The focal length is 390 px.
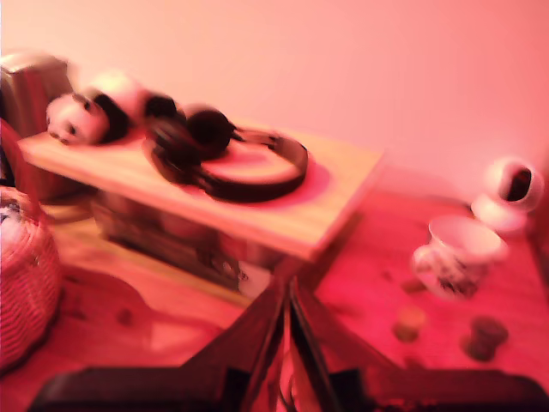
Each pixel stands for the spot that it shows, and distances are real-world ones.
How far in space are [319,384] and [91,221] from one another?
0.646 meters

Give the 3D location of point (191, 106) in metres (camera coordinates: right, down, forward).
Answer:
(-0.186, -0.212, 0.826)

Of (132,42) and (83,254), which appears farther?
(132,42)

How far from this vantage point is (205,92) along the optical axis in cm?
80.2

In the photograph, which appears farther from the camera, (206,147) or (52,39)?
(52,39)

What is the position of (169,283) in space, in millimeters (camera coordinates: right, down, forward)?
(-147, 104, 520)

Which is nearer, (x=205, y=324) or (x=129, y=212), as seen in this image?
(x=205, y=324)

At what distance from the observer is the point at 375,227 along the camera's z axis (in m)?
0.663

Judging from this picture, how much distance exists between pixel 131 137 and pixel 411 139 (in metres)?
0.486

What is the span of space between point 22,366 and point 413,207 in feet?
2.075

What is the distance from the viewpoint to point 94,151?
0.546m

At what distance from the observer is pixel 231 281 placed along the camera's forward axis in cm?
50.2

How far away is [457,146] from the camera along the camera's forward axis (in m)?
0.705

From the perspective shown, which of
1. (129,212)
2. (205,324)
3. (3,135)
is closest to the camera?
(3,135)

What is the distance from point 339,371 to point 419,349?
0.424 metres

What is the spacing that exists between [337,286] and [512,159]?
0.390 metres

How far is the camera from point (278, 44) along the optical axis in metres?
0.715

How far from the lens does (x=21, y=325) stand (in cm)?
38.3

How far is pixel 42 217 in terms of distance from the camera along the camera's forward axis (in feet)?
1.402

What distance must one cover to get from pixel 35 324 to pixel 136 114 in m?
0.325

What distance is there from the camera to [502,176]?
0.638m

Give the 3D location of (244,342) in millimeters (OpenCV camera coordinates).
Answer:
(-8, 31, 88)

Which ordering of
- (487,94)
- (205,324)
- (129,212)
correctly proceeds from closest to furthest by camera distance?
(205,324) < (129,212) < (487,94)
